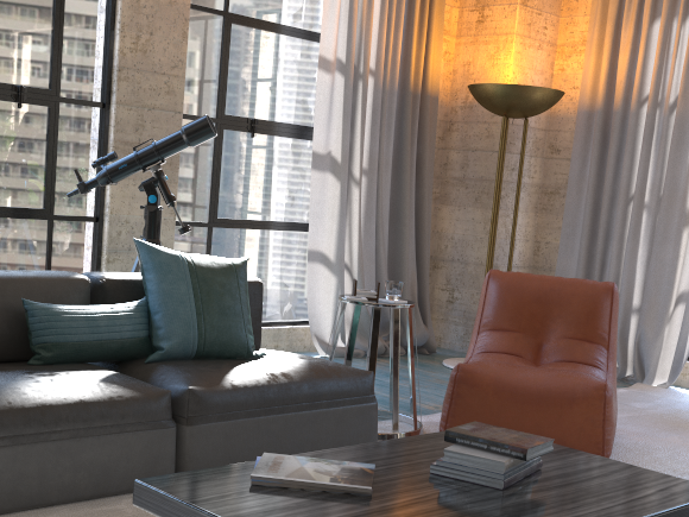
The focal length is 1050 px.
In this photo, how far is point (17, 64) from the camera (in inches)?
214

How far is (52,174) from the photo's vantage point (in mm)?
5638

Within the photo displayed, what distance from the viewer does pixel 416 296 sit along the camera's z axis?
724 centimetres

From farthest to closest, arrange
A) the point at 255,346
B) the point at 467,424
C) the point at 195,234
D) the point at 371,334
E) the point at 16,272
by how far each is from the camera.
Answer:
the point at 195,234, the point at 371,334, the point at 255,346, the point at 16,272, the point at 467,424

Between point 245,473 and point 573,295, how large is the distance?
284 centimetres

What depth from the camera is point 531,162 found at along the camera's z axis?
25.4 ft

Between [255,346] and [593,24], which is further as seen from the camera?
[593,24]

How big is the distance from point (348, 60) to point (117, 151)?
174 cm

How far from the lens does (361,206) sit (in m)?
7.01

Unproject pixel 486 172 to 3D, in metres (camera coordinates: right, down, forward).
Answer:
(1.00, -0.60, 7.55)

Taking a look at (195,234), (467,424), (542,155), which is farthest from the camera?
(542,155)

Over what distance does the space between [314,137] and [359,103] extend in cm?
39

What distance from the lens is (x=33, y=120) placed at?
5542 mm

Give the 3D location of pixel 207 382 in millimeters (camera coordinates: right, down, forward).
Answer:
(-501, 451, 3814)

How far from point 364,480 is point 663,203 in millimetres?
4639

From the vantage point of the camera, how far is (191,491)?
2609 millimetres

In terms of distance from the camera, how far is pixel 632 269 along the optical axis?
6986mm

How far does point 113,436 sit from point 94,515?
11.4 inches

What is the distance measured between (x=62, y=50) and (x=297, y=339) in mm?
2432

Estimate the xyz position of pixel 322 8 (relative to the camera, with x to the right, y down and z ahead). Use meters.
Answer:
(-0.14, -1.60, 6.91)

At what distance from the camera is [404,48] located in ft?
23.8

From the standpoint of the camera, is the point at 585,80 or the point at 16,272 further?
the point at 585,80

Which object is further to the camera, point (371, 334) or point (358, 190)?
point (358, 190)
